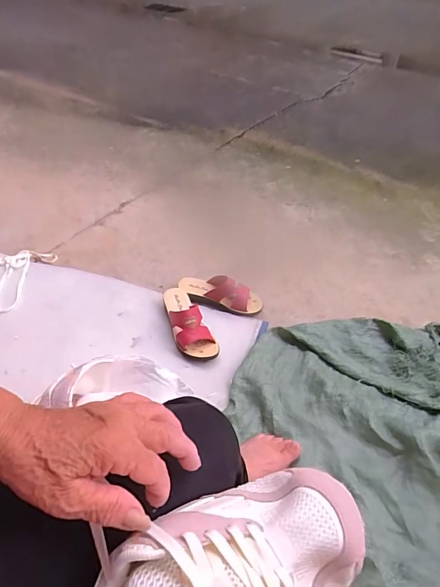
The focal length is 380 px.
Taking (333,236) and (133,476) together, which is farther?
(333,236)

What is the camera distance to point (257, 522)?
28.4 centimetres

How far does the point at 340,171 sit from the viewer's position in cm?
171.5

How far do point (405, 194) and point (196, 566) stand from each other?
161.6 centimetres

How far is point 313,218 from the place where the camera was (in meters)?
1.427

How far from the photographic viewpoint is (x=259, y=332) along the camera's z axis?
97.5 centimetres

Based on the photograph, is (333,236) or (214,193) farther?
(214,193)

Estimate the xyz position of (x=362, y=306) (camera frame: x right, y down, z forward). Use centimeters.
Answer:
(41.0, 3.8, 110.5)

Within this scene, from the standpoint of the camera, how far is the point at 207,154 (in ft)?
5.848

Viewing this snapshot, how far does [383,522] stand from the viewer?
2.203 feet

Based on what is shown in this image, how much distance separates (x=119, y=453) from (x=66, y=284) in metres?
0.870

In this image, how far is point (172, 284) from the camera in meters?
1.058

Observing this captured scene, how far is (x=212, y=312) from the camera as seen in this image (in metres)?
0.999

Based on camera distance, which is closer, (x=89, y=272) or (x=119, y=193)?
(x=89, y=272)

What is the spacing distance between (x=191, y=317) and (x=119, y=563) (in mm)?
658

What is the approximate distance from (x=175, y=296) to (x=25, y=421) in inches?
29.95

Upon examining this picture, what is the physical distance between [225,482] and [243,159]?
1.577 meters

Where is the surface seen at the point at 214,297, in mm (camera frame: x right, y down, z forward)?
(-15, 10, 1008)

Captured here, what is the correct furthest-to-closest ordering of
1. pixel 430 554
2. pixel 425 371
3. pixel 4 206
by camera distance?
pixel 4 206
pixel 425 371
pixel 430 554

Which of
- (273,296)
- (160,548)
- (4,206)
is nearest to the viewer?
(160,548)

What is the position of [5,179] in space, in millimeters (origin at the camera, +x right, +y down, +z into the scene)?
(-785, -416, 1405)

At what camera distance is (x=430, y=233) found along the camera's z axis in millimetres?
1367

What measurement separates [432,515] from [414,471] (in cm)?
7.3
